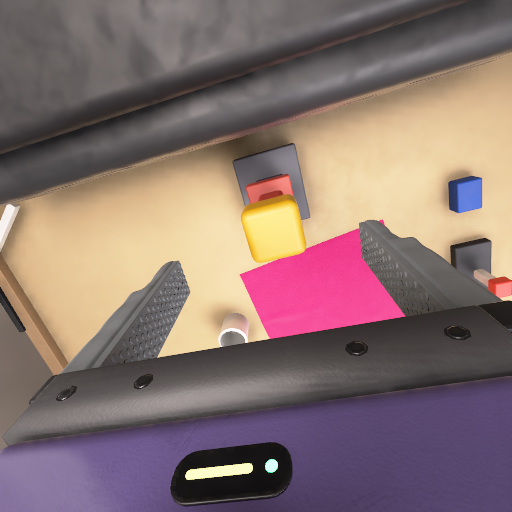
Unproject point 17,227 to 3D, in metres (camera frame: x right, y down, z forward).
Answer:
(-0.445, -0.053, 0.557)

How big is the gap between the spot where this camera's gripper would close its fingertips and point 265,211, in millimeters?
82

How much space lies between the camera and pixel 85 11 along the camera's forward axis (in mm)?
213

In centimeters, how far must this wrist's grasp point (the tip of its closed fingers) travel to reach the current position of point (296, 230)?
8.4

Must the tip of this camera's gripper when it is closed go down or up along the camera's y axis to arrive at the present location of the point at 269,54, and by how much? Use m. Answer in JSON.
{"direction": "up", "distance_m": 0.152}

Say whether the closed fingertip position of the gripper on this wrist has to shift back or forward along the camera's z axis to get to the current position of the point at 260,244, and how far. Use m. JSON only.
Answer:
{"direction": "forward", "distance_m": 0.082}

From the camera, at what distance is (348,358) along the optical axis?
0.207 feet

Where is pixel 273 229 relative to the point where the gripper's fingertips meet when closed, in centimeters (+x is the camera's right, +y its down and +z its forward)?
(0.7, -2.5, 7.6)

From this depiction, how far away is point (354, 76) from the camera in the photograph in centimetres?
25.7

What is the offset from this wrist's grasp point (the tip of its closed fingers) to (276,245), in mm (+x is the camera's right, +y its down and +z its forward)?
(10, -12, 81)

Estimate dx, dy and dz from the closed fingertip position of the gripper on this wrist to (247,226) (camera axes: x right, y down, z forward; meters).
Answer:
(-0.016, -0.028, 0.077)

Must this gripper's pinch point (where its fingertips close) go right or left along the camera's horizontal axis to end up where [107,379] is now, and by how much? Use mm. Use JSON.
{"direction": "left", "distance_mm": 46}

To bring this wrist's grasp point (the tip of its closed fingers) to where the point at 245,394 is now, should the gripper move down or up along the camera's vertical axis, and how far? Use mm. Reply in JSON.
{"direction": "down", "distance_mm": 26}

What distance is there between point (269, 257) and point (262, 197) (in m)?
0.109

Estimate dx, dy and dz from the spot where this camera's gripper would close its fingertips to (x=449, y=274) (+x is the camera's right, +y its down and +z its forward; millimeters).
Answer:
(58, 4, -84)

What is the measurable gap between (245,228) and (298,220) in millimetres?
47

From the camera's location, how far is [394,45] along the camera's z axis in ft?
0.804

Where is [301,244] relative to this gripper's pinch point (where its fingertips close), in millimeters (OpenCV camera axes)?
(32, -12, 81)

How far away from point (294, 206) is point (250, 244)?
0.052 metres

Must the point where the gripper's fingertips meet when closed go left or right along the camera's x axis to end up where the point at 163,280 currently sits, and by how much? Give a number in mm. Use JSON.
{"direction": "left", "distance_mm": 58}
